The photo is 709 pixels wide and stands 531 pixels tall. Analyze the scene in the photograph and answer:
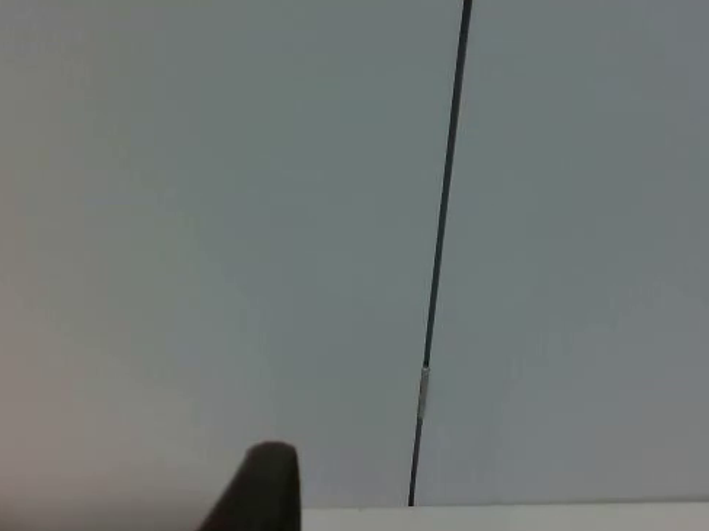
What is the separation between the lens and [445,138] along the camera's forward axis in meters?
0.43

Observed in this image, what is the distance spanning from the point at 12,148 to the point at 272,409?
22.6cm

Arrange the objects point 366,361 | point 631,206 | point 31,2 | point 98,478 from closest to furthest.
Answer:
point 31,2 < point 631,206 < point 366,361 < point 98,478

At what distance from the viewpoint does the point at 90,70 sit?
0.40 metres

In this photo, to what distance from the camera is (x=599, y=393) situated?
0.56 metres

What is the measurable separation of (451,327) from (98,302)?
20.0 cm

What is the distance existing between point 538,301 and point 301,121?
17.9cm

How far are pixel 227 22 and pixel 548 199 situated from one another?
185 millimetres

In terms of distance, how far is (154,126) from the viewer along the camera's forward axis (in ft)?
1.38

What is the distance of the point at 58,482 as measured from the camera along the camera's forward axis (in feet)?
1.94

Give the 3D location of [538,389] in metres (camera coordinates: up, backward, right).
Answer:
(-0.078, -0.556, 0.115)

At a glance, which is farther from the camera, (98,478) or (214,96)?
(98,478)

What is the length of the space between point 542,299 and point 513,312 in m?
0.02

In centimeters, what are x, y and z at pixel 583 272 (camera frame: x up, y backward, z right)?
(-0.4, -49.2, 12.6)

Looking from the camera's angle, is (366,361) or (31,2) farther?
(366,361)

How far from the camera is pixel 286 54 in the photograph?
398 millimetres

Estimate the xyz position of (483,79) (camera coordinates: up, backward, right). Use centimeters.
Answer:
(8.6, -41.1, 5.9)

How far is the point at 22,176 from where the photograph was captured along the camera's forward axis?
435mm

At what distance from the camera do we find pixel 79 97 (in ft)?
1.34

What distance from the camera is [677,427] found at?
23.26 inches

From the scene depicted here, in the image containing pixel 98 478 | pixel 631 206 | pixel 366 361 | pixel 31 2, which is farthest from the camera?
pixel 98 478

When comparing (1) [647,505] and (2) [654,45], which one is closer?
(2) [654,45]

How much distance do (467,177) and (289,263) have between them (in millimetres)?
106
